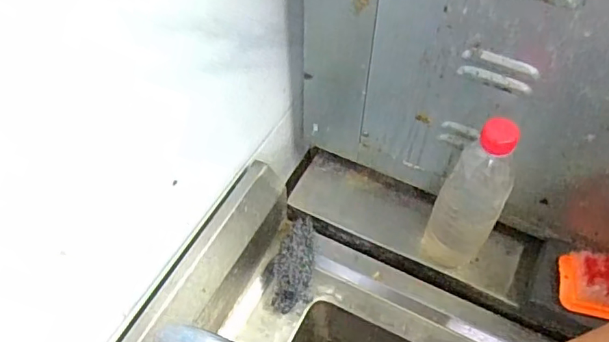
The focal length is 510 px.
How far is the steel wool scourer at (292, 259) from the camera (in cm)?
63.5
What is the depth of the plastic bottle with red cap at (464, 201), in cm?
56.7
